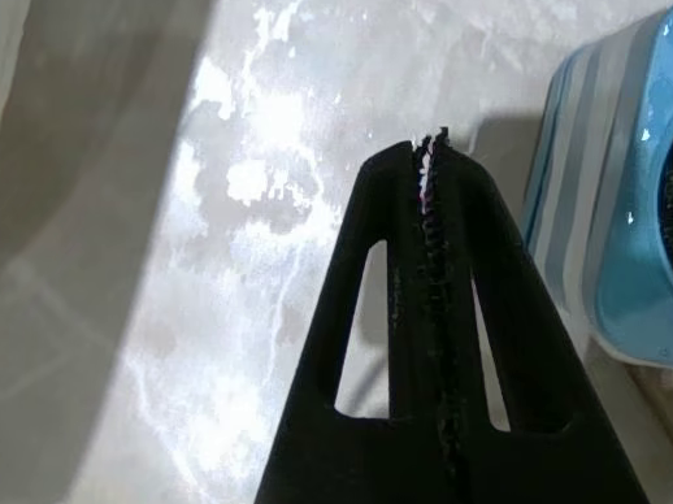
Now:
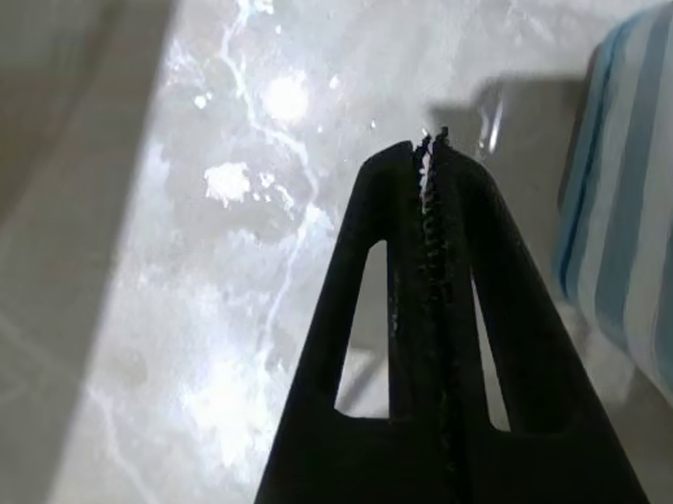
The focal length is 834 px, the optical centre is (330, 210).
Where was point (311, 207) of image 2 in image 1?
[317, 203]
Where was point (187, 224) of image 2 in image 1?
[212, 217]
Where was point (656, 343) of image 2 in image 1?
[583, 293]
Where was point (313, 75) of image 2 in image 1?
[320, 93]
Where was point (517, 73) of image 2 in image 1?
[491, 94]
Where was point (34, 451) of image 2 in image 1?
[75, 413]
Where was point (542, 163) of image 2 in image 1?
[512, 168]
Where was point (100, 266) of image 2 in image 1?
[137, 253]
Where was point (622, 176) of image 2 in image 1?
[567, 171]
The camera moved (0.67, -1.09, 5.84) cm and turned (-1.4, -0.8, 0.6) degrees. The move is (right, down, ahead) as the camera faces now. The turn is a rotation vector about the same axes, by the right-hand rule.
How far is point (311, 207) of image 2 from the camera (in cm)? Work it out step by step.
Same point in image 1: (317, 203)
Lens distortion: small
With the camera's turn undone = (317, 203) rotated by (1.4, 0.8, -0.6) degrees = (328, 183)
Parallax in y = 183 − 207 = -24 px
Pixels from centre = 183 − 210 = -27 px
Depth = (focal length × move down − pixels from centre × move ahead) / parallax = (834 × (-1.09) − (-27) × 5.84) / (-24) = (-909.06 − (-157.68)) / (-24) = -751.38 / (-24) = 31.3 cm
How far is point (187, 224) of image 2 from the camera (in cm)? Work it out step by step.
Same point in image 1: (212, 217)
Lens distortion: small
With the camera's turn undone = (212, 217) rotated by (1.4, 0.8, -0.6) degrees = (224, 198)
Parallax in x = 224 − 187 = 37 px
Pixels from centre = 224 − 330 = -106 px
Depth = (focal length × move right − pixels from centre × move ahead) / parallax = (834 × 0.67 − (-106) × 5.84) / 37 = (558.78 − (-619.04)) / 37 = 1177.82 / 37 = 31.8 cm
